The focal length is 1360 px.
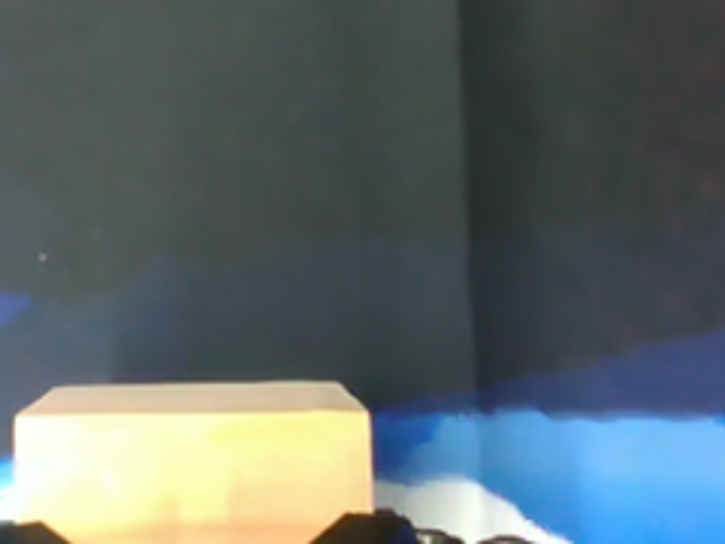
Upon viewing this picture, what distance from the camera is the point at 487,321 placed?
312mm

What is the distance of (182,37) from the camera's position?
30.5 centimetres

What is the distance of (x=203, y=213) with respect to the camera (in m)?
0.305

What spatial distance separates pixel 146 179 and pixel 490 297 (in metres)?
0.082

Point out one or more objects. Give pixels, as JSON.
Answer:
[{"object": "small block", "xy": [194, 488]}]

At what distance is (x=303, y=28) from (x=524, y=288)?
0.077 metres

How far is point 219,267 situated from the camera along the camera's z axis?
1.002 feet

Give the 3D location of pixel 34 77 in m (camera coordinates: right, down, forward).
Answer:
(-0.074, -0.044, 0.301)

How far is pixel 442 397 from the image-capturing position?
12.22 inches

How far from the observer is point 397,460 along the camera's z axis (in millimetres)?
309

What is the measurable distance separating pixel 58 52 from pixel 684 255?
14.8cm

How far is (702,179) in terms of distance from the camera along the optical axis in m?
0.317

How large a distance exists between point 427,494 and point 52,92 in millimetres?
123

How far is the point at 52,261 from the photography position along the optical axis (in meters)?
0.302

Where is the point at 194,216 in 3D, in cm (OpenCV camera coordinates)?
(-3.8, -1.2, 30.5)
